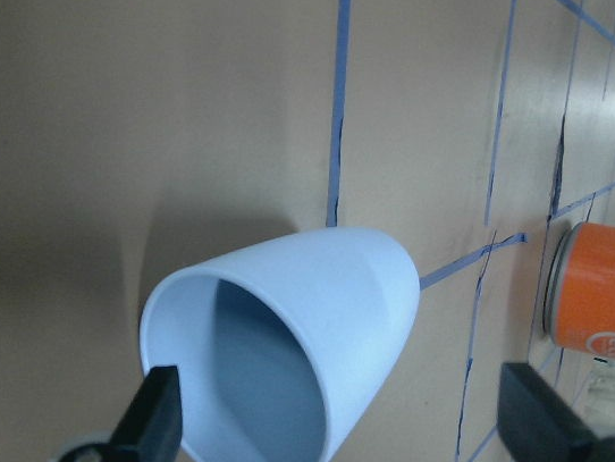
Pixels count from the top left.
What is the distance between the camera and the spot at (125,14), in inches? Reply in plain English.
The spot at (125,14) has a depth from the camera of 6.6 in.
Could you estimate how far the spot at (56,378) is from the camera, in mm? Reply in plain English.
The distance between the lens and the spot at (56,378) is 168 mm.
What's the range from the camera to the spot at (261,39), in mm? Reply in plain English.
Along the camera's viewing axis, the spot at (261,39) is 217 mm out.
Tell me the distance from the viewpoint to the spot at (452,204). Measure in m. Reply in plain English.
Measured from the camera, the spot at (452,204) is 0.405 m away.
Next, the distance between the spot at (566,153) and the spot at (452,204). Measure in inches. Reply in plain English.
The spot at (566,153) and the spot at (452,204) sit about 14.1 in from each other.
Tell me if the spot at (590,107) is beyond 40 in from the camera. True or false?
False
